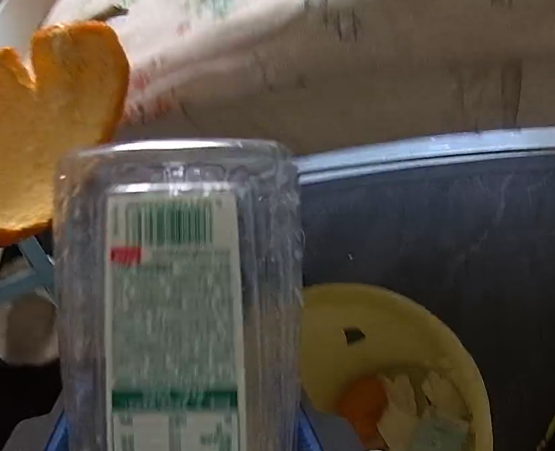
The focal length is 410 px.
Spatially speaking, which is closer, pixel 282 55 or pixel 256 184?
pixel 256 184

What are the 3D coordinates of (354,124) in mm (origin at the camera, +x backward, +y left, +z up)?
(-150, -30, 38)

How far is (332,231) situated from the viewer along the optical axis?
1.939ft

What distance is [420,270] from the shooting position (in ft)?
1.660

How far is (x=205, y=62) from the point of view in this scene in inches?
5.62

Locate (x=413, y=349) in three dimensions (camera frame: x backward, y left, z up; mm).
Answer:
(-367, -133, -111)

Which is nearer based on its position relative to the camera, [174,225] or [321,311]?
[174,225]

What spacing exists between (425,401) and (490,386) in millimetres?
84

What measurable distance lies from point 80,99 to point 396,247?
47.9cm

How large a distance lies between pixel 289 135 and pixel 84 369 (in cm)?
11.3

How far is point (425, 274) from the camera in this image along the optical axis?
0.501 metres

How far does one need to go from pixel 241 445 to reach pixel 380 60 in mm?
114

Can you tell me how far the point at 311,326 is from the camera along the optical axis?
0.326 meters

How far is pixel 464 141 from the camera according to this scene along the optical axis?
541mm

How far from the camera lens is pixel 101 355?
80mm

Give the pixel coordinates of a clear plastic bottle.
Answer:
[177,342]

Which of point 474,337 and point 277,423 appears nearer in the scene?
point 277,423

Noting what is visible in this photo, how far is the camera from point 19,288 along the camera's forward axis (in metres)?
0.425
